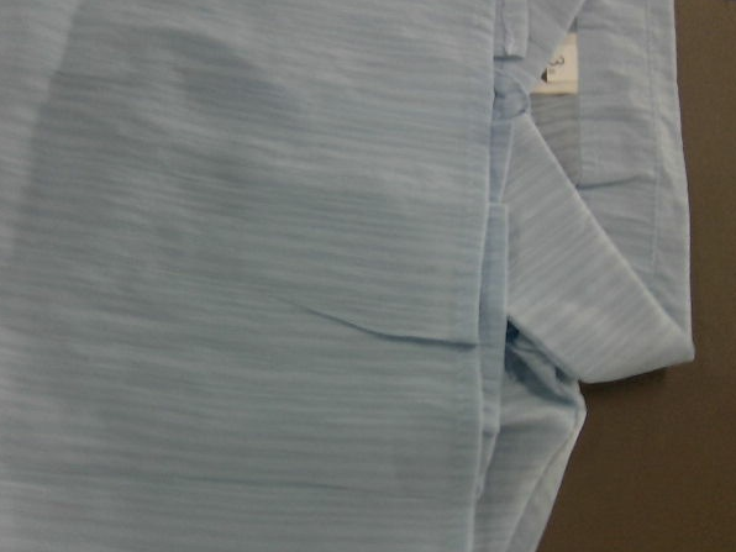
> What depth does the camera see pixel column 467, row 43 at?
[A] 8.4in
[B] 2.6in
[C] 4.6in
A
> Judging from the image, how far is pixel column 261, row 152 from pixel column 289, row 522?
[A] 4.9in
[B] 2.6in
A
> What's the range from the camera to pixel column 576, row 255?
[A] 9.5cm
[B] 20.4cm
B
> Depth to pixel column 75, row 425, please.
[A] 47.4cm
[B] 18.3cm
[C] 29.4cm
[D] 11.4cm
B
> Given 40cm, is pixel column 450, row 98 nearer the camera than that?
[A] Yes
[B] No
A
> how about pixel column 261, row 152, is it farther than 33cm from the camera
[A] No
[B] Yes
A
